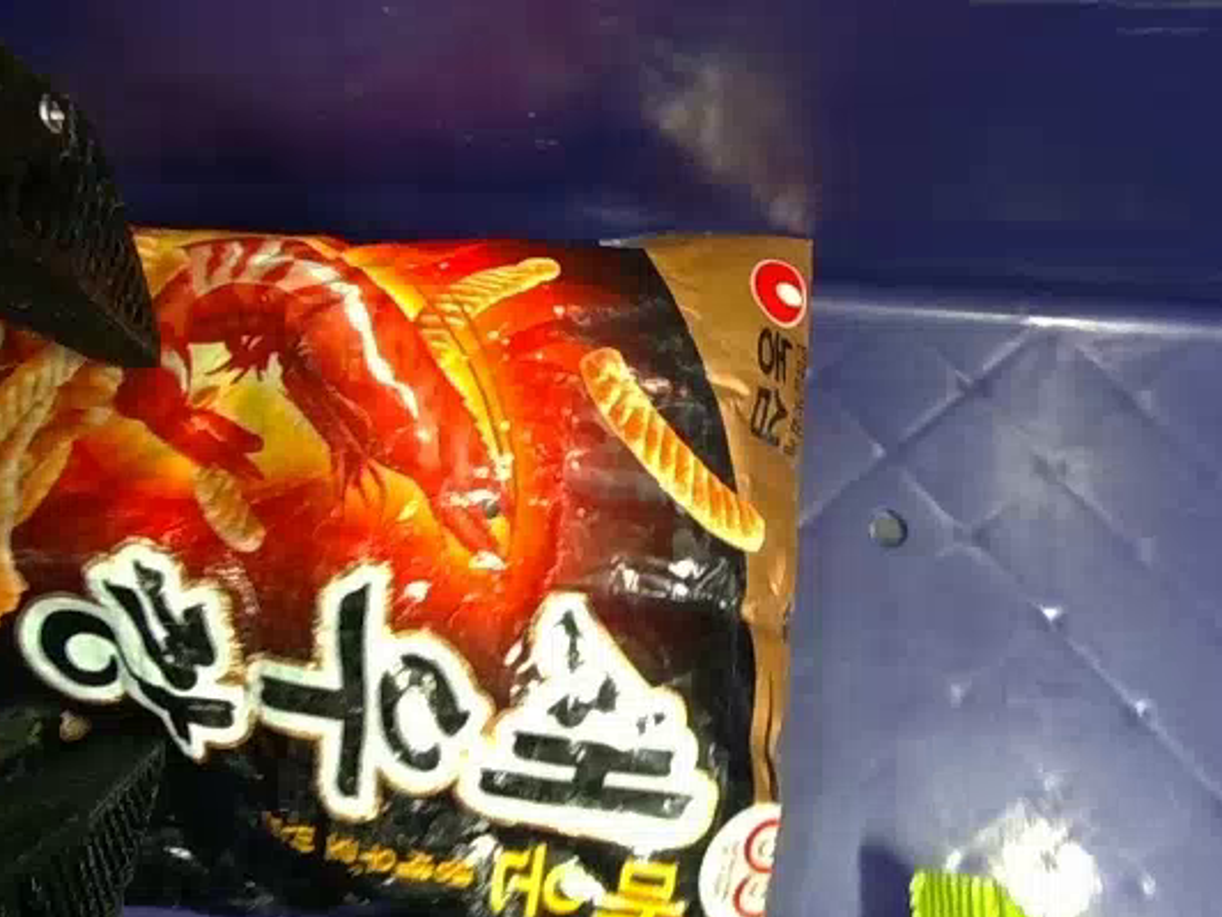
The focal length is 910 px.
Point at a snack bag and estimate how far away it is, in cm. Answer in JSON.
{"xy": [428, 550], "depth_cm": 16.8}
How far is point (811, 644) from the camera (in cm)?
20.4
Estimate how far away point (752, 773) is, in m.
0.166
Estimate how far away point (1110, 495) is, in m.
0.204
